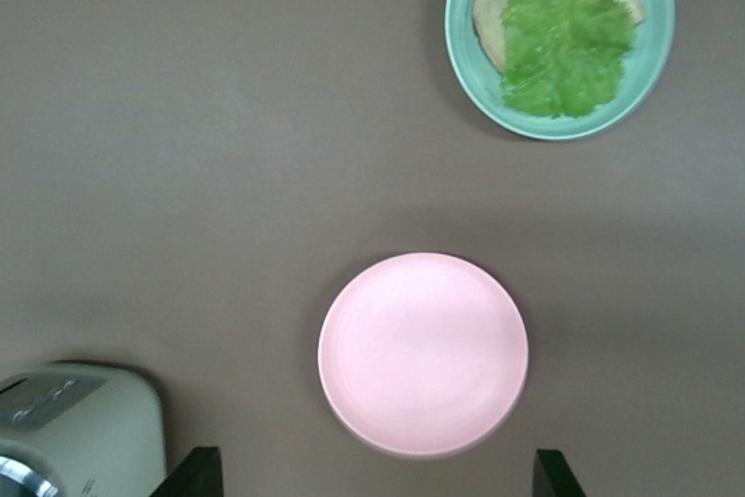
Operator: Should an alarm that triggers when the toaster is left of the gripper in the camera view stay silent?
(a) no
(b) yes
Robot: (a) no
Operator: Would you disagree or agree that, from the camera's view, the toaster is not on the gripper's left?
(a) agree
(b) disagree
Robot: (b) disagree
